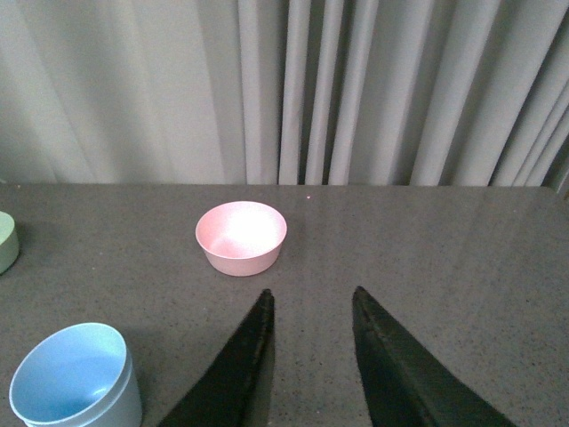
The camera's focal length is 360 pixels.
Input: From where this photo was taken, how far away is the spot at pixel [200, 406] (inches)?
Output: 2.4 in
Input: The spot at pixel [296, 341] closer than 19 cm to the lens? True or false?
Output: false
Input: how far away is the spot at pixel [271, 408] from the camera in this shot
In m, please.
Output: 0.323 m
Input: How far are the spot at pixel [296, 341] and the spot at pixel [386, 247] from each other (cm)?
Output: 20.5 cm
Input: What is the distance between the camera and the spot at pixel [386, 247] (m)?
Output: 0.509 m
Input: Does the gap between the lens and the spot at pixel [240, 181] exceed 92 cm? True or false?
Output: false
